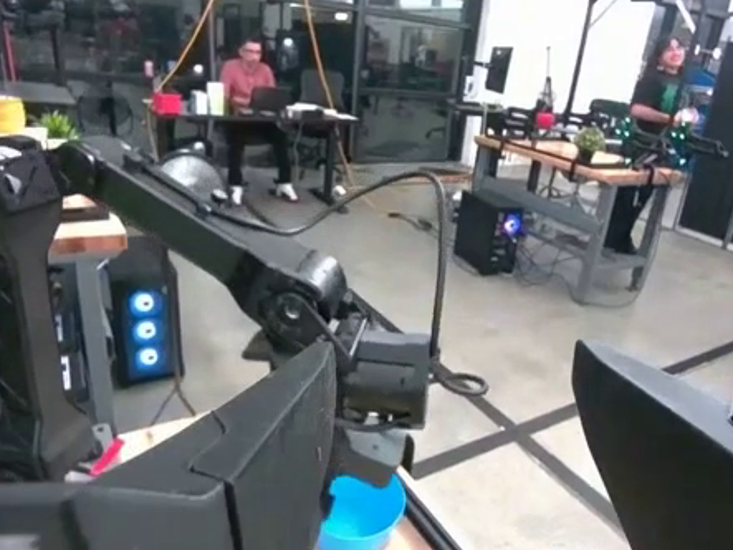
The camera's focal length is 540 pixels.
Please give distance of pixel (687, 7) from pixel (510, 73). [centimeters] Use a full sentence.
Pixel (510, 73) lies at a distance from pixel (687, 7) of about 146.7 centimeters.
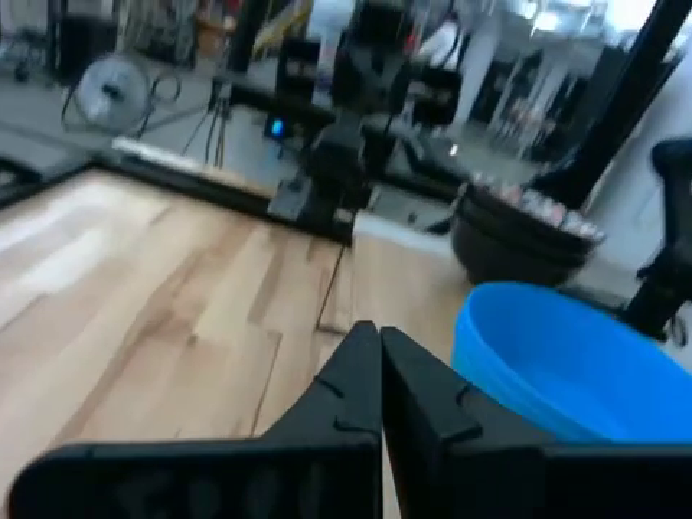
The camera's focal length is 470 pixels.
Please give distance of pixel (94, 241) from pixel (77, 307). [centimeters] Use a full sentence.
Pixel (77, 307) lies at a distance from pixel (94, 241) of about 12.1 centimeters.
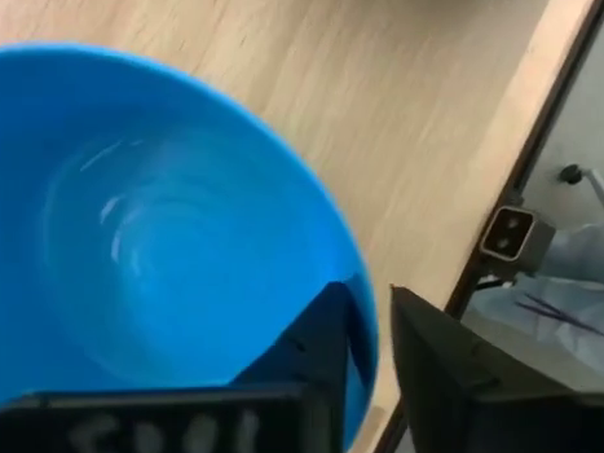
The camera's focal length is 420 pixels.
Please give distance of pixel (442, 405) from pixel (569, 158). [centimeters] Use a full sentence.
Pixel (569, 158) lies at a distance from pixel (442, 405) of about 132.8 centimeters.
